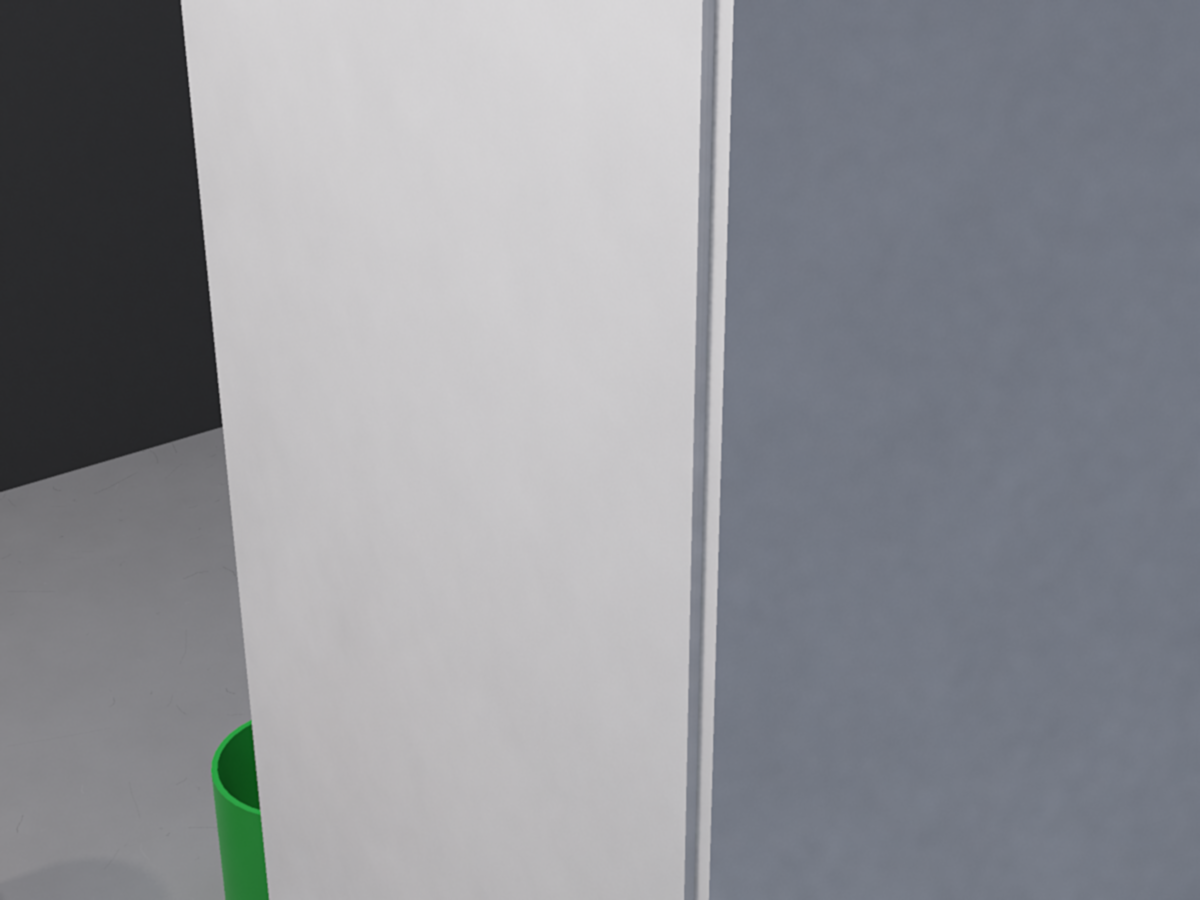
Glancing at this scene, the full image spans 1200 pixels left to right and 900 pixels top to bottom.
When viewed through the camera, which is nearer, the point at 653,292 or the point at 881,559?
the point at 653,292

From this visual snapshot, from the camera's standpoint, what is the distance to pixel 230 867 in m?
1.147

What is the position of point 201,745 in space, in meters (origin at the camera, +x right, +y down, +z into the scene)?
(-0.228, 0.169, 1.309)

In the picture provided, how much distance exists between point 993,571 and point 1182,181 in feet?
0.411

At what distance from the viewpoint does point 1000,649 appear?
0.694 m

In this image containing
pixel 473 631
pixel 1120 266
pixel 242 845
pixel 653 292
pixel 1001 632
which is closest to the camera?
pixel 653 292

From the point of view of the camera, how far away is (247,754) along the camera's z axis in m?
1.180

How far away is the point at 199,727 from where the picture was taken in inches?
52.12

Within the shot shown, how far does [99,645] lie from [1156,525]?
33.14 inches

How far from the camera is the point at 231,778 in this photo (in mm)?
1172

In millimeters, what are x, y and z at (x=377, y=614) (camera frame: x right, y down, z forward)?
(-81, 60, 838)

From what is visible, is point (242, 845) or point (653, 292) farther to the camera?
point (242, 845)

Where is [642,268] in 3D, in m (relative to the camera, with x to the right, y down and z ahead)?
(0.011, -0.047, 0.599)

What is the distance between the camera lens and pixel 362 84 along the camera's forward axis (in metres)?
0.723

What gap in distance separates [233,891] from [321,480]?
1.241 feet

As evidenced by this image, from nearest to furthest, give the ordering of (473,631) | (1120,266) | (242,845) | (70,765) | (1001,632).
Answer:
(1120,266), (1001,632), (473,631), (242,845), (70,765)

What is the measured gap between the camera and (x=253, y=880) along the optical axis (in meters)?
1.136

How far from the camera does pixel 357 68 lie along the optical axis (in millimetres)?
723

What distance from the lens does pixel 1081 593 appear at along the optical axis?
0.703 metres

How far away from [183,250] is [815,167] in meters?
1.037

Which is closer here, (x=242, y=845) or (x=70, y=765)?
(x=242, y=845)

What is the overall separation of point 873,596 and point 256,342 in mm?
314

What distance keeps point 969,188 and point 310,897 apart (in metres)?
0.530
